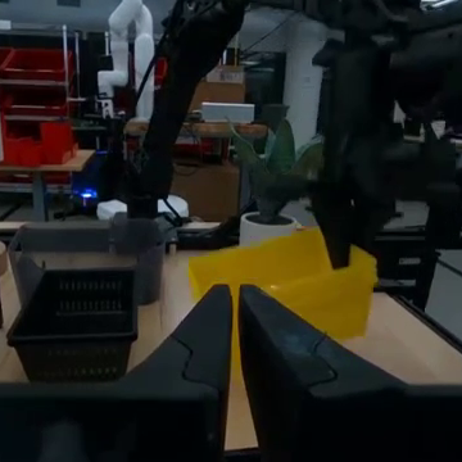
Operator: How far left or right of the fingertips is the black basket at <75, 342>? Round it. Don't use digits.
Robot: Left five inches
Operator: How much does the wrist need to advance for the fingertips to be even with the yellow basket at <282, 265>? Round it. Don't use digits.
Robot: Thirteen inches
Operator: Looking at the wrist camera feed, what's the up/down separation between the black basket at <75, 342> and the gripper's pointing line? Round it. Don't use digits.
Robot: Down six inches
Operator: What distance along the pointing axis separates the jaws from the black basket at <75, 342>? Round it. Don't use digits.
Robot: Nine inches
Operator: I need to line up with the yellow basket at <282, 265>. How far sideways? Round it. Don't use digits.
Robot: Right three inches
